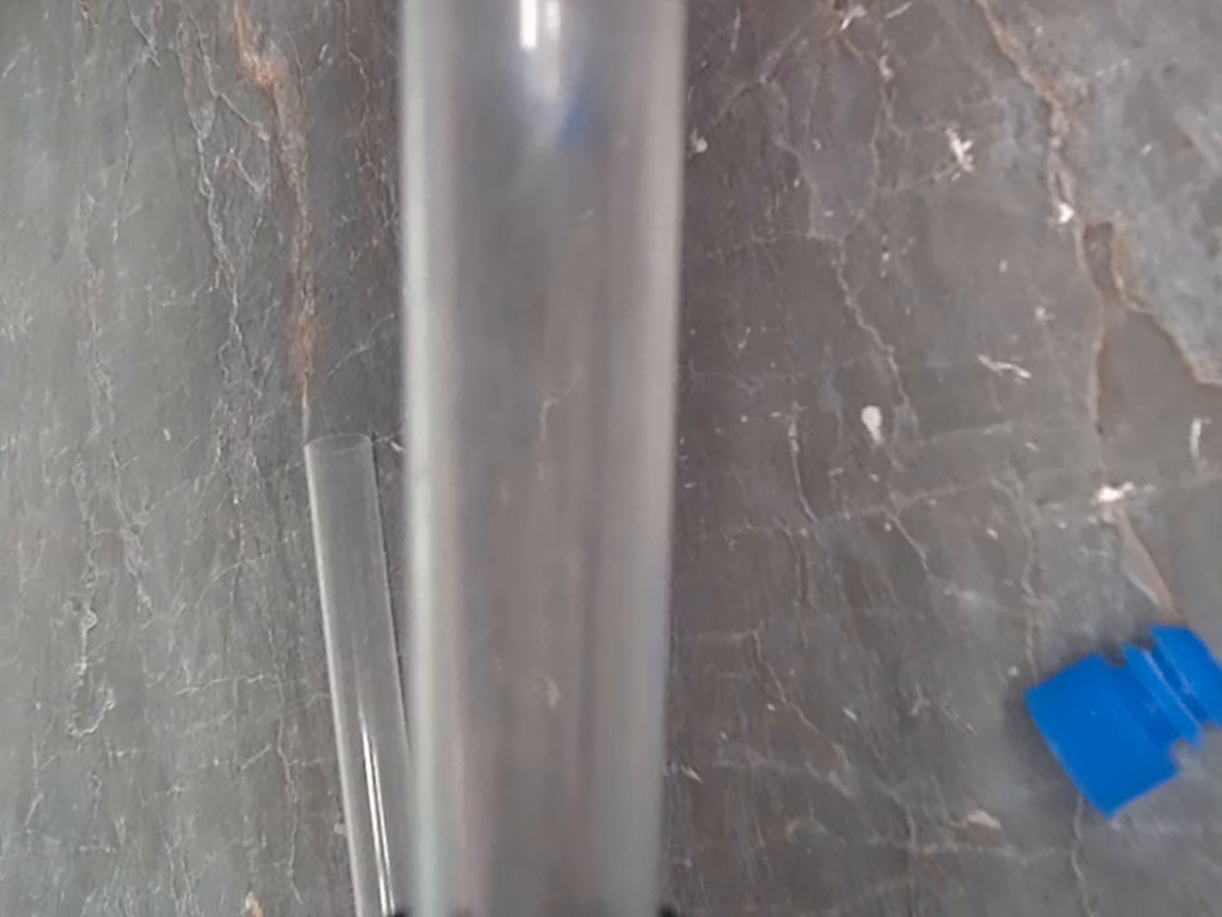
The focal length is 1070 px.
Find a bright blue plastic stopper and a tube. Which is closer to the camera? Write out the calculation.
Bright blue plastic stopper: pixel (1130, 706), depth ≈ 12.7 cm
Tube: pixel (344, 487), depth ≈ 24.8 cm
Compare the depths: 12.7 < 24.8
Closer to the camera: bright blue plastic stopper
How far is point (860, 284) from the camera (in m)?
0.169
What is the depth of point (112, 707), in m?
0.309
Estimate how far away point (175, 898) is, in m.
0.277
